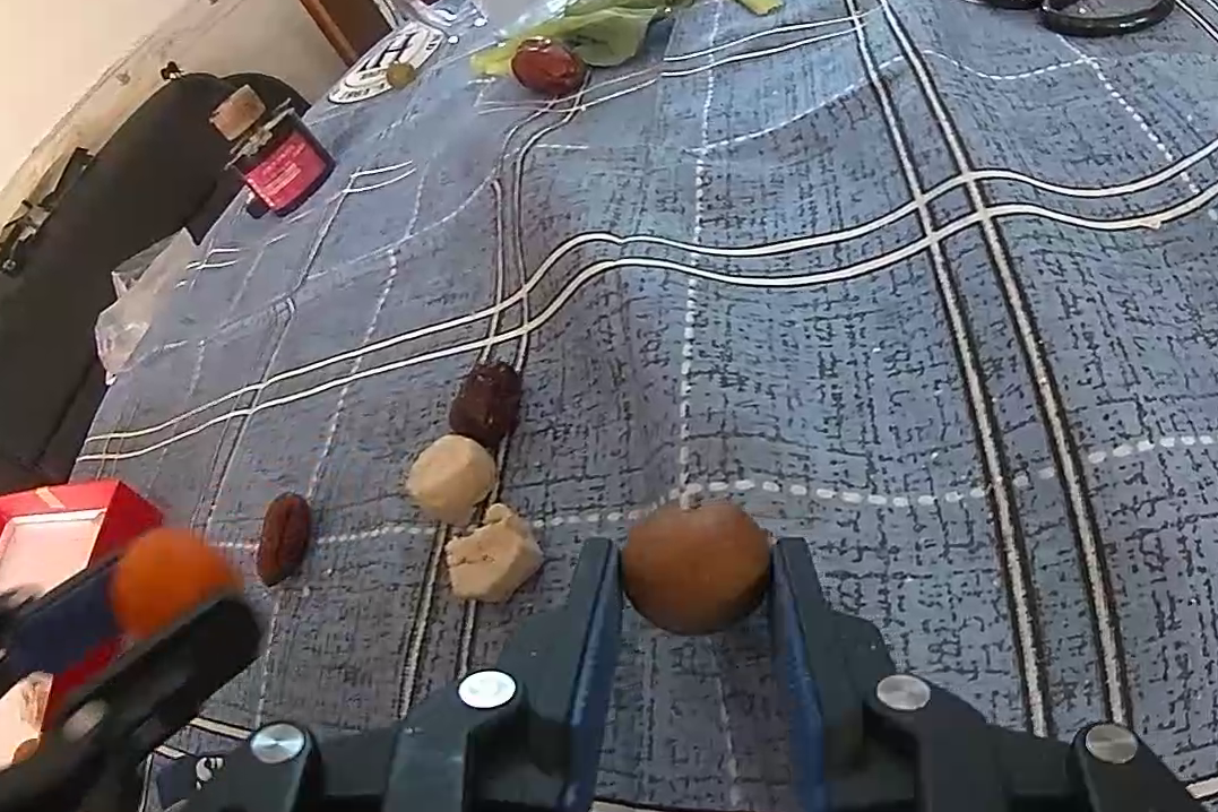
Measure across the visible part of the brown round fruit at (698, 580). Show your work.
Real span ~ 2.2 cm
Opposite edges: (693, 506), (702, 635)
Span in the image = sqrt((702 - 693)**2 + (635 - 506)**2) = 129 px
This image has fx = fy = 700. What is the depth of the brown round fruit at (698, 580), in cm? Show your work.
Depth = focal length * real span / span in the image = 700 * 2.2 / 129 = 11.9 cm
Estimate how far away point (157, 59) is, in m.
1.03
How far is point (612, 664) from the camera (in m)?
0.09
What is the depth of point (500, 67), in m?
0.38
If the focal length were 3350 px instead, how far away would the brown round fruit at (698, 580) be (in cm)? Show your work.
Depth = focal length * real span / span in the image = 3350 * 2.2 / 129 = 57.1 cm
